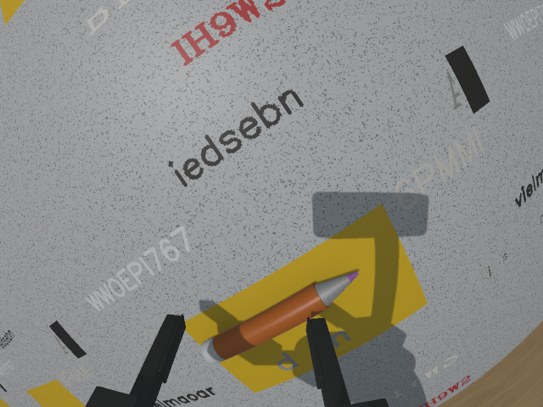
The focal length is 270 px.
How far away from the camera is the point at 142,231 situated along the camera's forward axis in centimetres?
14.7

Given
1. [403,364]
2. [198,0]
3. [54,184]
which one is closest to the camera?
[198,0]

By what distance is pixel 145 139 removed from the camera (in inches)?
5.30

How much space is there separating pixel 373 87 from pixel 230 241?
0.116 metres

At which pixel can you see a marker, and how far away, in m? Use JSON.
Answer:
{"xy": [275, 320], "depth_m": 0.143}

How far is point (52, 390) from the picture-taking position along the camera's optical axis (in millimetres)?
199

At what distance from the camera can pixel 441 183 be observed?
0.462 ft

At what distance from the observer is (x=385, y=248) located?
5.91 inches

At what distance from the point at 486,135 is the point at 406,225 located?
85mm

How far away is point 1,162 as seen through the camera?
0.441ft

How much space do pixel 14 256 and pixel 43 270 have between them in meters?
0.041

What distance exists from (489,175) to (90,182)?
0.853 feet

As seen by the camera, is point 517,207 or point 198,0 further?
point 517,207

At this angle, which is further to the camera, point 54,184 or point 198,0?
point 54,184

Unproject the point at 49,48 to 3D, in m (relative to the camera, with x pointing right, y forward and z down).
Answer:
(-0.153, 0.117, -0.106)

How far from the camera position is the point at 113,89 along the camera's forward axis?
0.417 ft

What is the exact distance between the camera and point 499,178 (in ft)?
0.459

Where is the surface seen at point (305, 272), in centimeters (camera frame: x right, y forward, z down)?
(2.0, 15.3, 4.1)
